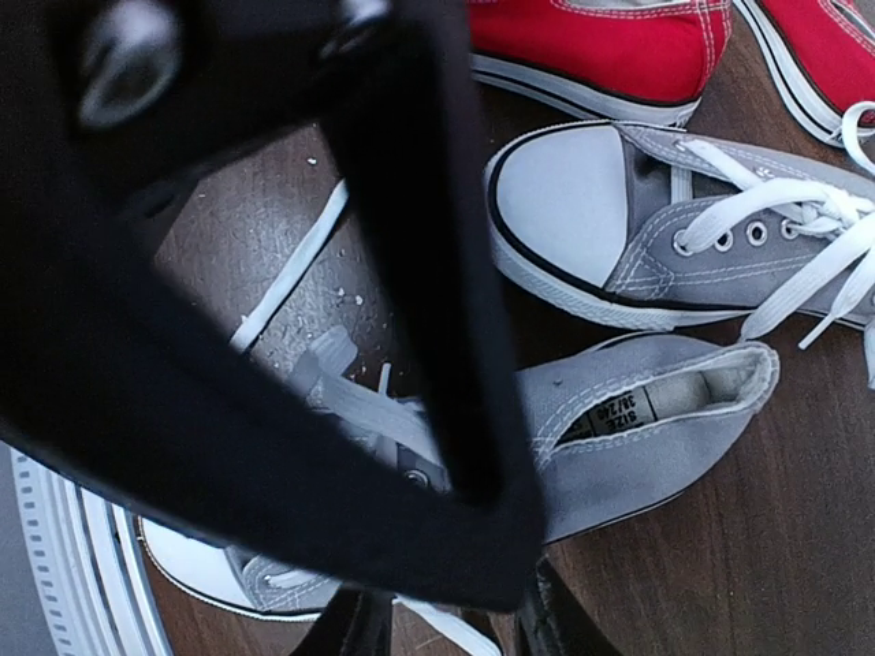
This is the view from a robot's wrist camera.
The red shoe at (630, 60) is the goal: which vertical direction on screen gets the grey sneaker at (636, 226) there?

up

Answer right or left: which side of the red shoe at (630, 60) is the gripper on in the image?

left

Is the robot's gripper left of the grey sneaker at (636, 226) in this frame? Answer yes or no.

yes

